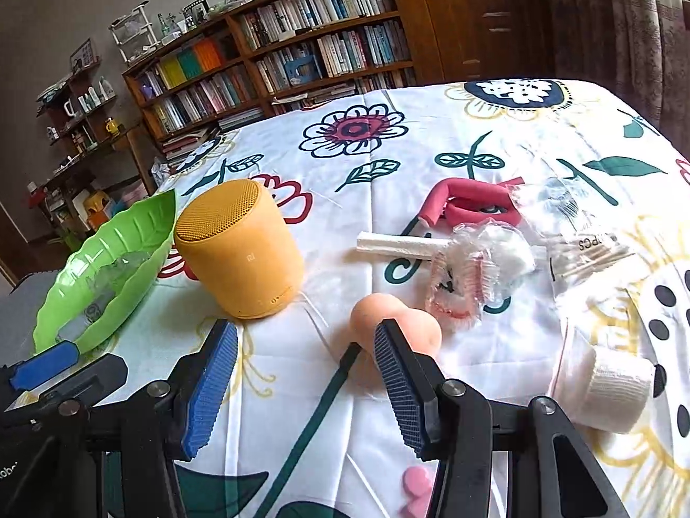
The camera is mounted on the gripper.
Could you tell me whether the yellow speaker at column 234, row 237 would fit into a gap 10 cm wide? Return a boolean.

True

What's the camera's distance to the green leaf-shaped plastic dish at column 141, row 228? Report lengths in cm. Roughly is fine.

Depth: 38 cm.

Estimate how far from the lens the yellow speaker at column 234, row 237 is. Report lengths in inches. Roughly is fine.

The yellow speaker at column 234, row 237 sits about 7 in away.

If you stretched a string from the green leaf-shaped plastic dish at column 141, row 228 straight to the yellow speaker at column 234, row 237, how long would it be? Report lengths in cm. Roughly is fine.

About 27 cm.

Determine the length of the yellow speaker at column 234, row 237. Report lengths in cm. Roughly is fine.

around 9 cm

